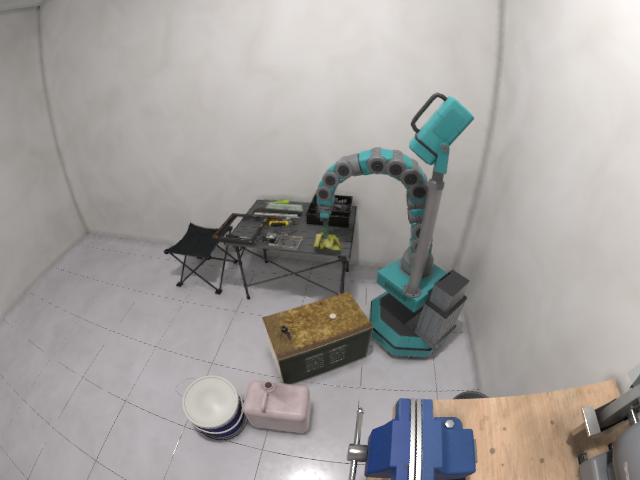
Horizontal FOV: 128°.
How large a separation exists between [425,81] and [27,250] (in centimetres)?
350.8

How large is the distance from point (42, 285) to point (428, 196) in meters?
3.18

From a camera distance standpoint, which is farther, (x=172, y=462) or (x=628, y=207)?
(x=172, y=462)

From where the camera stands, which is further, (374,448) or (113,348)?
(113,348)

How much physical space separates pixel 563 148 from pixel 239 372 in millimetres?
1769

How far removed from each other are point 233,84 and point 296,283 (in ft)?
4.46

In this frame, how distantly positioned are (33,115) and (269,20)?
2.42 meters

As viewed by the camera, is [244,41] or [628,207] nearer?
[628,207]

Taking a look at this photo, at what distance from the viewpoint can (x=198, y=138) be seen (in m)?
1.73

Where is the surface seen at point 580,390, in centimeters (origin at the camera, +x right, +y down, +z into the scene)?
(60.6, 35.0, 39.9)

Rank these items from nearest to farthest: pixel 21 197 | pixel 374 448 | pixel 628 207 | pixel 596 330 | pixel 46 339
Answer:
pixel 374 448, pixel 628 207, pixel 596 330, pixel 46 339, pixel 21 197

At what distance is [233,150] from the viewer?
1.74 m

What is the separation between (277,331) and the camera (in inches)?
49.91

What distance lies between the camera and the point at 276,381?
132.2 cm

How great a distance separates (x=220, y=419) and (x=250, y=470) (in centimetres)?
28.2

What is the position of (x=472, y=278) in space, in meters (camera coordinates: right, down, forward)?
(0.947, 0.239, 1.592)

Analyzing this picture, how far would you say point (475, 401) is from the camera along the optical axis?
0.45 m

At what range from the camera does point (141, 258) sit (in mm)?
2155

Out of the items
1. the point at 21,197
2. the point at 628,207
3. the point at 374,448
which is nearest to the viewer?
the point at 374,448

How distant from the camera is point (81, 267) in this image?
2022 mm

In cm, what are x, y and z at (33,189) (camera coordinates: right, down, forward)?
(-272.5, -48.0, 170.9)

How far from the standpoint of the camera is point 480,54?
3.782 feet

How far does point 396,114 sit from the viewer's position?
4.774 feet
